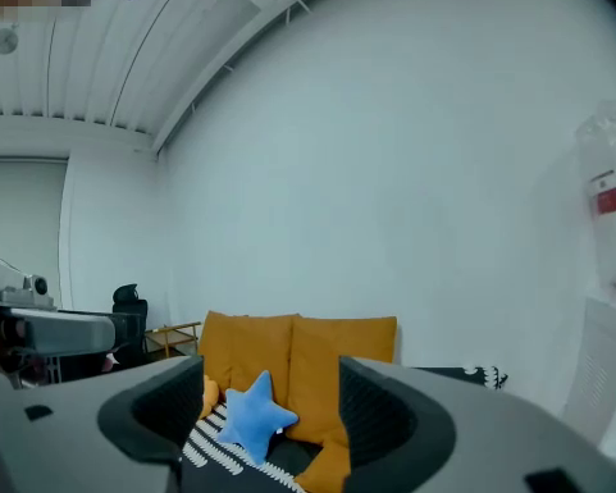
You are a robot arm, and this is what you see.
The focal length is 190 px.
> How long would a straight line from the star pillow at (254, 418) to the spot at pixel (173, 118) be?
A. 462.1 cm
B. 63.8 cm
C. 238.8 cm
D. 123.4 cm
C
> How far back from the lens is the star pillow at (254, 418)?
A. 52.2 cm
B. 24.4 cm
A
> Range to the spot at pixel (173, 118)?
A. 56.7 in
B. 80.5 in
A
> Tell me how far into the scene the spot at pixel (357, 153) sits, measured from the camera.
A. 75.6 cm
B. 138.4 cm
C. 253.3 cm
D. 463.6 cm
A
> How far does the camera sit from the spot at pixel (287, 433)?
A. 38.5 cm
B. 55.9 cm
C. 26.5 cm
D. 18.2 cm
B
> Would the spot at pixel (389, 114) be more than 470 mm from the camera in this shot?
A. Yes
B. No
A
